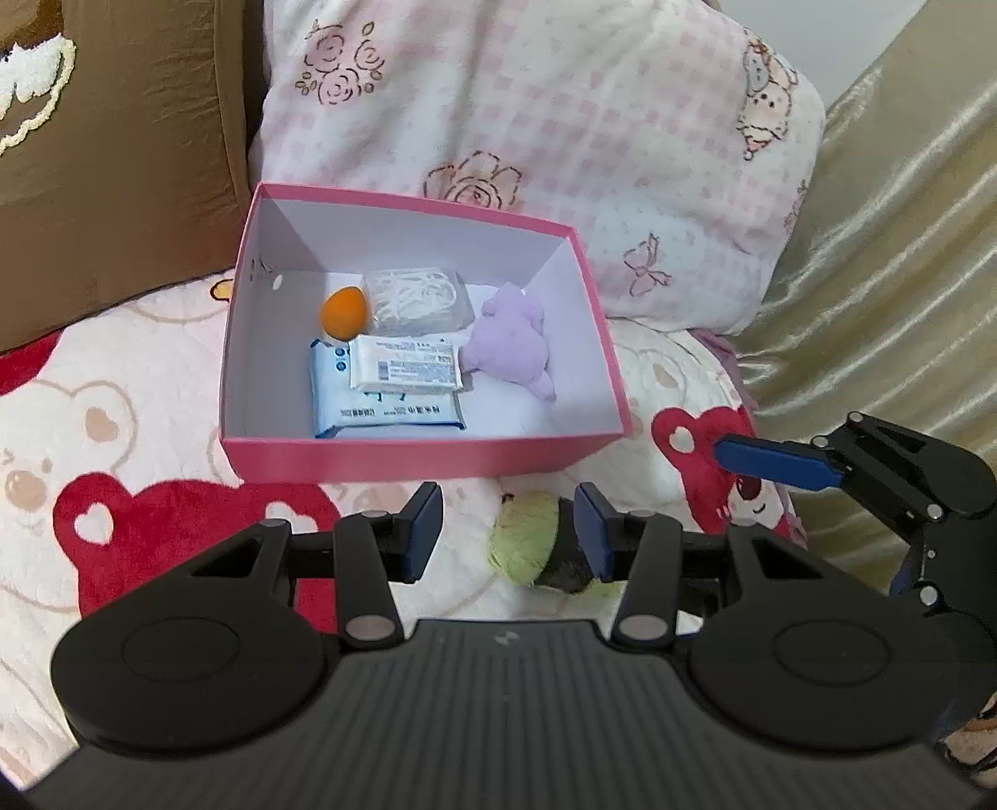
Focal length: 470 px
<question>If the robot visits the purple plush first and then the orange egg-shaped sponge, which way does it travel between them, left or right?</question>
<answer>left</answer>
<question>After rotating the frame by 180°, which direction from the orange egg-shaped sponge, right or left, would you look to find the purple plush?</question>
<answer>left</answer>
